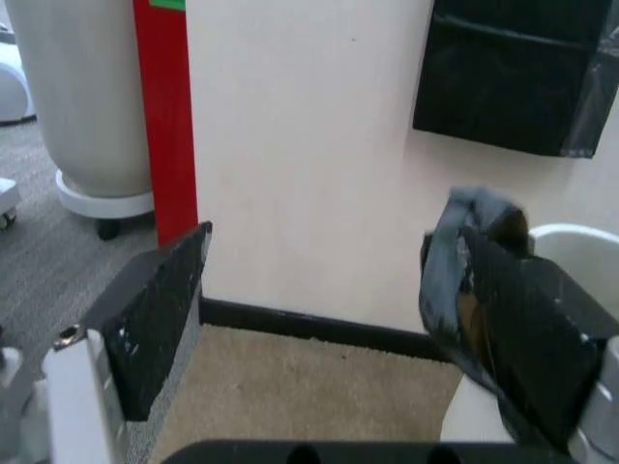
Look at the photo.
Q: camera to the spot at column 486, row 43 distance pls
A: Approximately 46.1 centimeters.
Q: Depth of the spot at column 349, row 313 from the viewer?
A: Approximately 72.4 centimeters.
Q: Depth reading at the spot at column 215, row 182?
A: Approximately 62.1 centimeters.
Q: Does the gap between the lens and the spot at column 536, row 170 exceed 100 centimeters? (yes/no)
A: No.
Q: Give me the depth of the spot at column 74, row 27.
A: Approximately 69.9 centimeters.
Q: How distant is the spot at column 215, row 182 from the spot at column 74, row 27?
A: Approximately 44.6 centimeters.
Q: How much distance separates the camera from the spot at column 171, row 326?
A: Approximately 9.4 centimeters.
